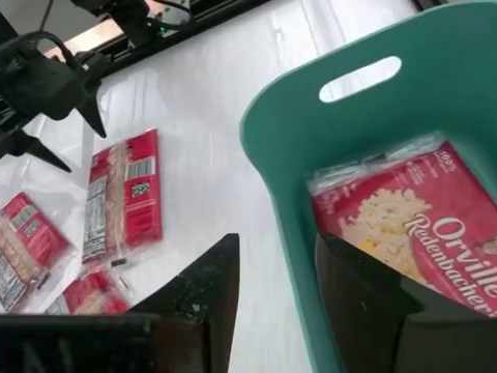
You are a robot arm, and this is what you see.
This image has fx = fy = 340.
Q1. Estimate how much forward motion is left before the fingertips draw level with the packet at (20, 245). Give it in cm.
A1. 28.4 cm more.

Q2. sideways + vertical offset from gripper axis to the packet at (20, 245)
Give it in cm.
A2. It's 30.3 cm left and 16.5 cm down.

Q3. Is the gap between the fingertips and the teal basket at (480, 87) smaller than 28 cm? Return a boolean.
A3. true

